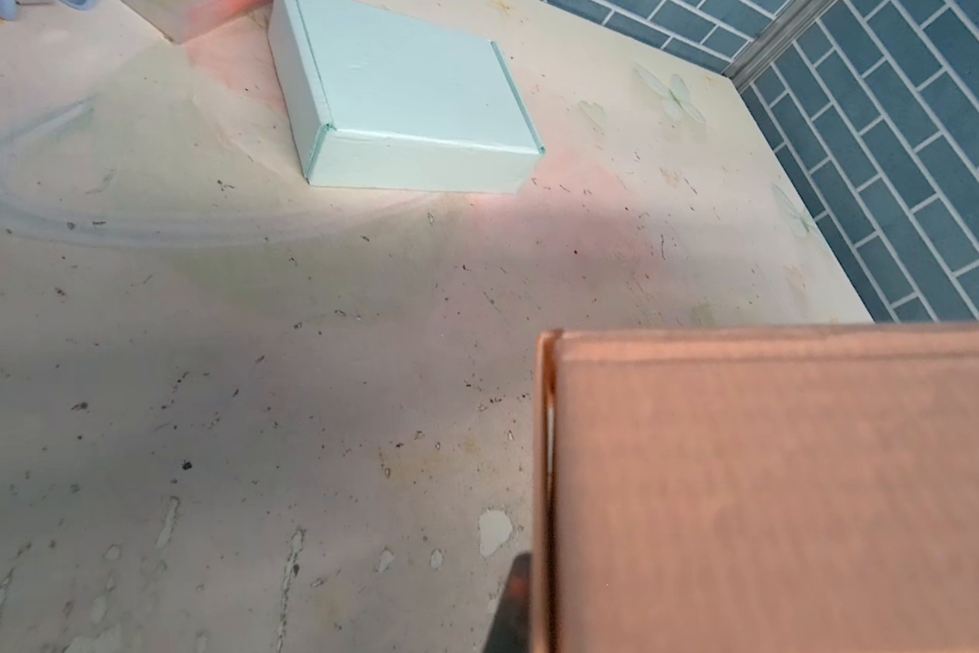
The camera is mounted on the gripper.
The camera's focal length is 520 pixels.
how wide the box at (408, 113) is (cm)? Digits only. 15
